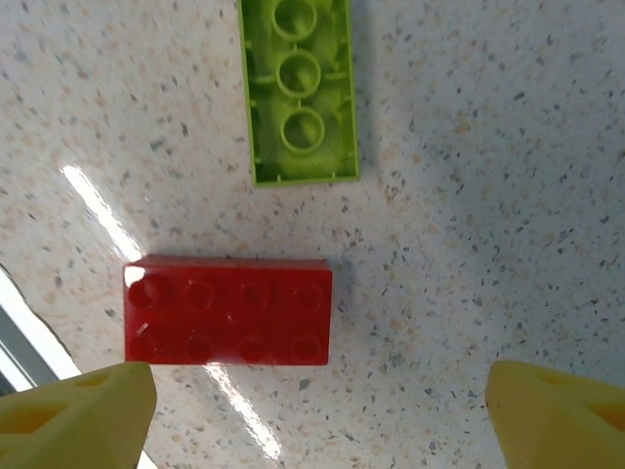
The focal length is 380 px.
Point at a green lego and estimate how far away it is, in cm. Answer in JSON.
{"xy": [296, 41], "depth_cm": 10.9}
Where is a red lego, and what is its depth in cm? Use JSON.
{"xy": [196, 312], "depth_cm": 11.7}
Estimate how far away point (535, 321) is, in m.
0.148
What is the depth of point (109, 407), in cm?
7.5
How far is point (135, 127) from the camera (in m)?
0.127
